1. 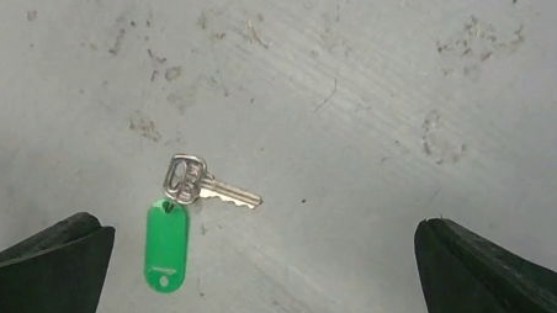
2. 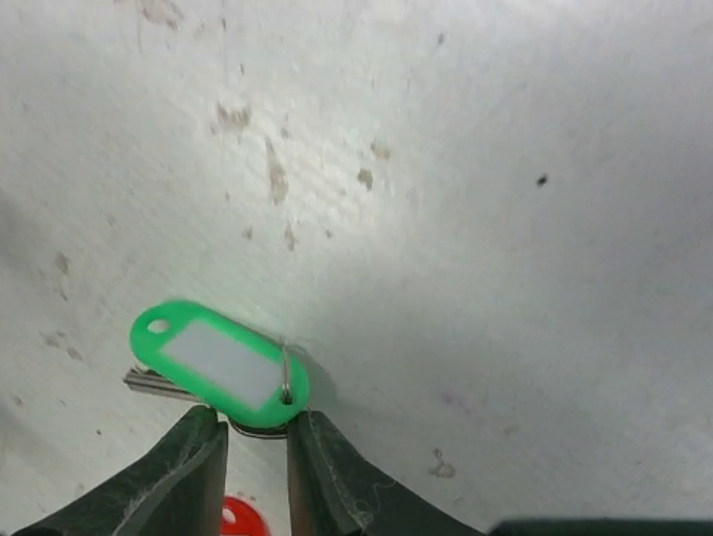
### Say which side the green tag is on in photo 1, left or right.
left

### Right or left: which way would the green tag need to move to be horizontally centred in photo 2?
right

